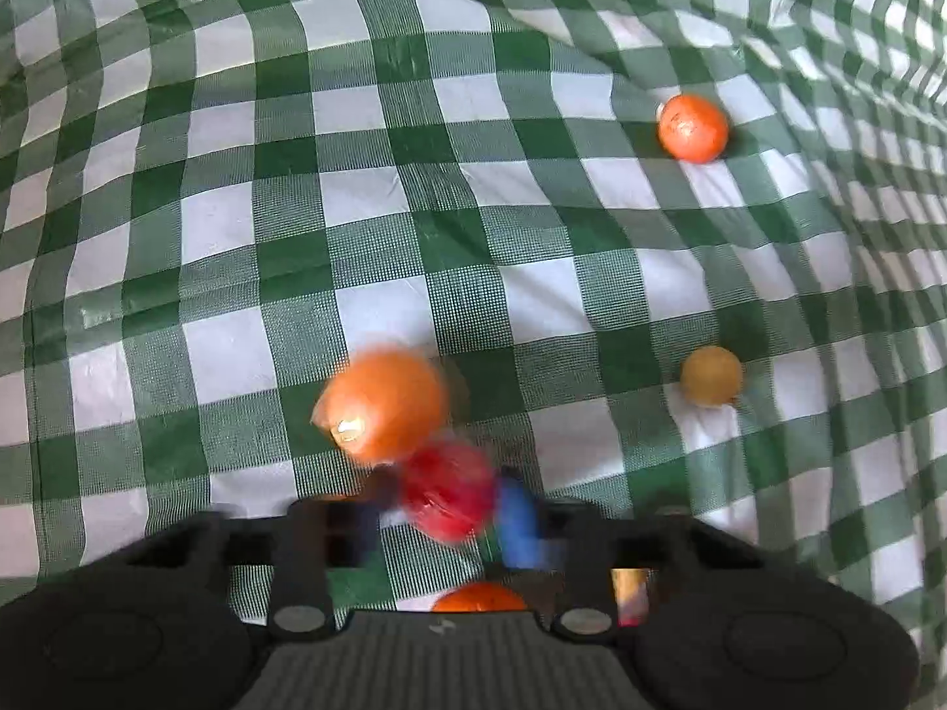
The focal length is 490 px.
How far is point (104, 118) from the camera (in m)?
0.19
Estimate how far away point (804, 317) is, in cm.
19.3
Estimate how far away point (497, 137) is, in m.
0.21
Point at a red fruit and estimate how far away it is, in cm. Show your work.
Location: (447, 482)
Edge pixels: (426, 446), (471, 533)
Apparent size = √((471 - 426)² + (533 - 446)²) = 98 px
Physical size ≈ 2.9 cm
Distance from the camera = focal length × physical size / apparent size = 490 × 2.9 / 98 = 14.5 cm
